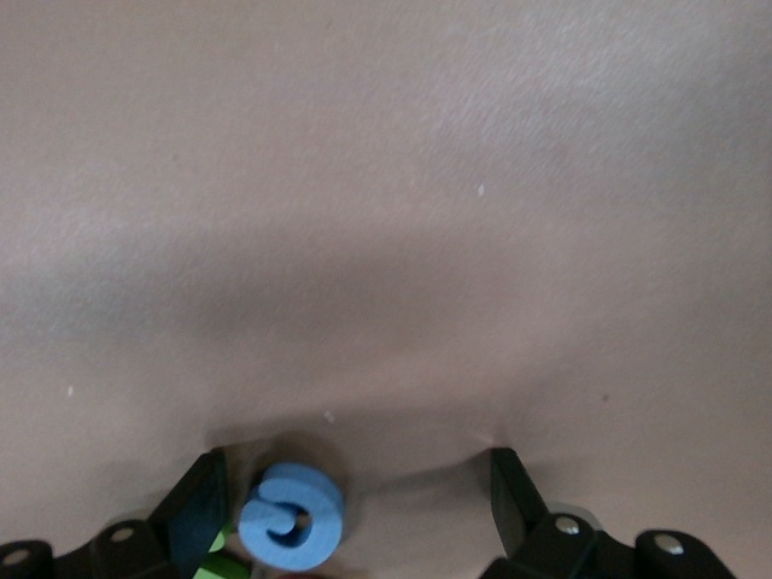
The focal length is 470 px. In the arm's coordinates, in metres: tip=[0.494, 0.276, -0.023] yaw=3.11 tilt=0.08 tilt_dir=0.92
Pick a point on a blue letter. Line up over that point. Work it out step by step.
Blue letter: pixel (292, 515)
Where the gripper would land: (358, 461)
Error right in the picture ≈ -0.018 m
Error up in the picture ≈ -0.004 m
Picture right, in the arm's axes = (cos(yaw), sin(yaw)) = (cos(3.11), sin(3.11)) = (-1.000, 0.032)
Picture up, in the arm's axes = (-sin(yaw), cos(yaw)) = (-0.032, -1.000)
Move = error right × picture right + error up × picture up = -0.018 × (-1.000, 0.032) + (-0.004) × (-0.032, -1.000) = (0.018, 0.003) m
Target = tip + move = (0.494, 0.276) + (0.018, 0.003) = (0.512, 0.279) m
Distance to move = √(0.018² + 0.003²) = 0.018 m
Lined up before moving (within 0.02 m)? 0.018 < 0.02, so yes
